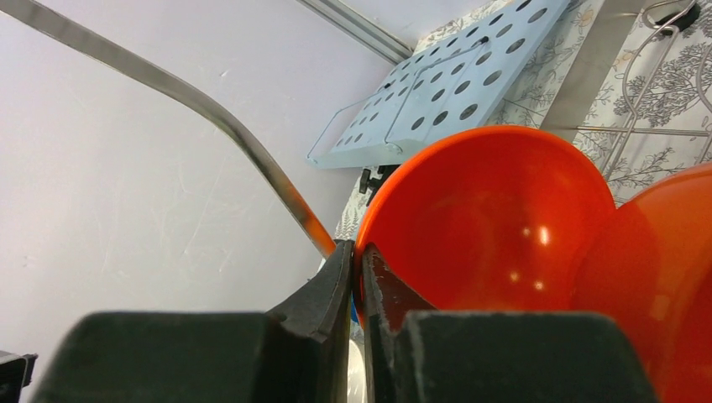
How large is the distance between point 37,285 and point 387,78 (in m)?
0.662

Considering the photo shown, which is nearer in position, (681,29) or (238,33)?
(681,29)

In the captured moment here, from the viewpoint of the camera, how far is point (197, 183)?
0.607 m

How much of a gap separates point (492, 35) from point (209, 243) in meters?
0.530

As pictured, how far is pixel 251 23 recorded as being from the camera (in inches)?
23.99

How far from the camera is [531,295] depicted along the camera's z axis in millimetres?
173

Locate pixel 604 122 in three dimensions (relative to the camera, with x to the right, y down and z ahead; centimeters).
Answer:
(18.7, -6.4, 27.4)

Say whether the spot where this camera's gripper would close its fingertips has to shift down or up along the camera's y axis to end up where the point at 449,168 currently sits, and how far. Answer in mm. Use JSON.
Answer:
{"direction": "up", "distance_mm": 34}

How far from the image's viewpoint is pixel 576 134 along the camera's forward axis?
0.291m

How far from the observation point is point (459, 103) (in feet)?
1.165

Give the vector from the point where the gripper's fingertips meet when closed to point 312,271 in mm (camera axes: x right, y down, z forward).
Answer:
(-89, 108, 549)

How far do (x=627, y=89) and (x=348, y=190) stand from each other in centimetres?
49.4

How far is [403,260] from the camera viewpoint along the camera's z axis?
16.5 cm

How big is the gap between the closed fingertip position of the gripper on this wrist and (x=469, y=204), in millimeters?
59

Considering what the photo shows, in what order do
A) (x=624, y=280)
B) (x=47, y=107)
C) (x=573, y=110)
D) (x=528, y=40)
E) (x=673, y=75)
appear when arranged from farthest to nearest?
1. (x=47, y=107)
2. (x=528, y=40)
3. (x=573, y=110)
4. (x=673, y=75)
5. (x=624, y=280)

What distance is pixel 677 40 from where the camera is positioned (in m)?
0.250

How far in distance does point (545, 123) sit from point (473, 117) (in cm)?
6.8

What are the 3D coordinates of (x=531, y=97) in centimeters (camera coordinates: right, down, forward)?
(16.8, -10.6, 35.3)

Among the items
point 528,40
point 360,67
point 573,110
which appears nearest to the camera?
point 573,110

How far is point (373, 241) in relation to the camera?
0.470 ft

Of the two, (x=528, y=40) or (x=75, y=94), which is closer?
(x=528, y=40)

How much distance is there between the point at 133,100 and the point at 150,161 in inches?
3.79

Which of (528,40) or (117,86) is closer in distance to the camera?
(528,40)

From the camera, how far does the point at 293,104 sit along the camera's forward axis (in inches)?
25.61

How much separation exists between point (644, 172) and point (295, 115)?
53.6cm

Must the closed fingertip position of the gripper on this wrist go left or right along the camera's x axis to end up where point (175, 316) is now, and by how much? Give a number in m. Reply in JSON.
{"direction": "left", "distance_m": 0.017}

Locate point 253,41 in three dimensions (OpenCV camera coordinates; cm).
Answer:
(-18.1, -27.9, 61.4)
